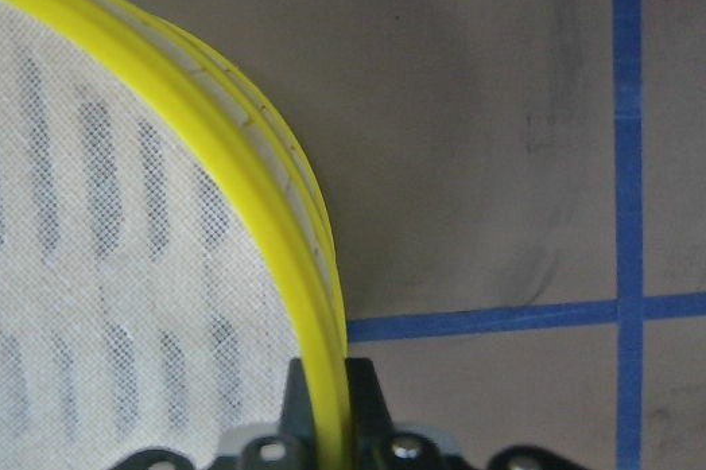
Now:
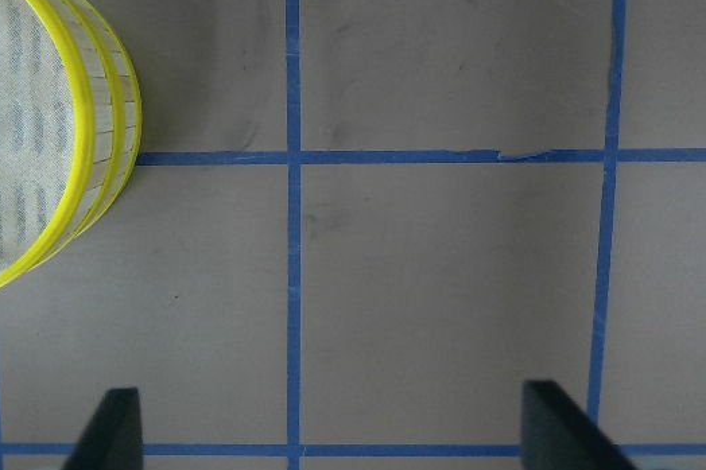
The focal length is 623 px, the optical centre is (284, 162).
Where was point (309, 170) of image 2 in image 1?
[659, 330]
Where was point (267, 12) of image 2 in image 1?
[576, 36]
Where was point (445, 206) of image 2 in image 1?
out of view
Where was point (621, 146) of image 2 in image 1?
out of view
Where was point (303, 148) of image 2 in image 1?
[649, 292]
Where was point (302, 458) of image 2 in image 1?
out of view
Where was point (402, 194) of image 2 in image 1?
out of view
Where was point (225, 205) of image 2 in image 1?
[496, 405]
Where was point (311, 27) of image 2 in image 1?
[666, 59]
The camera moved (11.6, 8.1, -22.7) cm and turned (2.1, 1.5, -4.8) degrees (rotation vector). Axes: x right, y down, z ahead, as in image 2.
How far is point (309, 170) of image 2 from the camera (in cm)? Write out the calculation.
In image 1: (659, 330)
Lens distortion: small
Corrected for the turn = (659, 330) rotated by (-2.1, -1.5, 4.8) degrees = (625, 382)
Parallax in x = 625 - 309 = 316 px
Pixels from centre = 625 - 284 = 341 px
Depth = (focal length * move right - pixels from centre * move ahead) / parallax = (623 * 11.6 - 341 * (-22.7)) / 316 = (7226.8 - (-7740.7)) / 316 = 14967.5 / 316 = 47.4 cm
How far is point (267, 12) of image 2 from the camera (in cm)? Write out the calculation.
In image 1: (576, 36)
Lens distortion: small
Corrected for the turn = (576, 36) rotated by (-2.1, -1.5, 4.8) degrees = (563, 85)
Parallax in x = 563 - 267 = 296 px
Pixels from centre = 563 - 284 = 279 px
Depth = (focal length * move right - pixels from centre * move ahead) / parallax = (623 * 11.6 - 279 * (-22.7)) / 296 = (7226.8 - (-6333.3)) / 296 = 13560.1 / 296 = 45.8 cm
